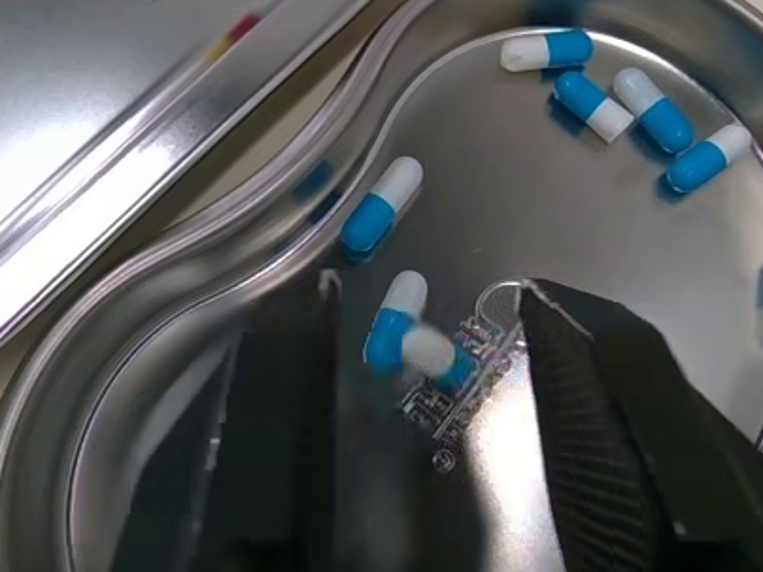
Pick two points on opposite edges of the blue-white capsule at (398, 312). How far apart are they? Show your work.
Actual size ≈ 2.1 cm
Edges: (376, 371), (415, 272)
Apparent size = √((415 - 376)² + (371 - 272)²) = 106 px
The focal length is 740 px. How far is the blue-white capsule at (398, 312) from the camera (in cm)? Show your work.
Depth = focal length × actual size / apparent size = 740 × 2.1 / 106 = 14.7 cm
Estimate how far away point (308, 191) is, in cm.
14.6
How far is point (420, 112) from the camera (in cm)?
16.2
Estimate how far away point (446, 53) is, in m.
0.166
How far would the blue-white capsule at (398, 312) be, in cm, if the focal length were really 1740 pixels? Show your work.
Depth = focal length × actual size / apparent size = 1740 × 2.1 / 106 = 34.5 cm
